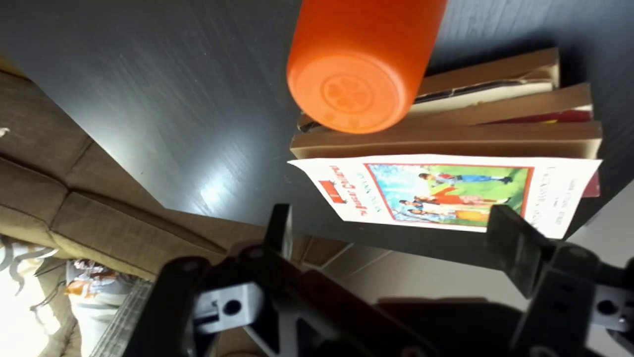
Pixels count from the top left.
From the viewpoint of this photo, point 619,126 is 24 cm away.
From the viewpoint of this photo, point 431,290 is 99 cm away.
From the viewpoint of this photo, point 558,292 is 9 cm away.
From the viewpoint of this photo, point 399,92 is 14 cm away.
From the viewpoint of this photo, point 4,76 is 118 cm away.
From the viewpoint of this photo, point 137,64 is 31 cm away.
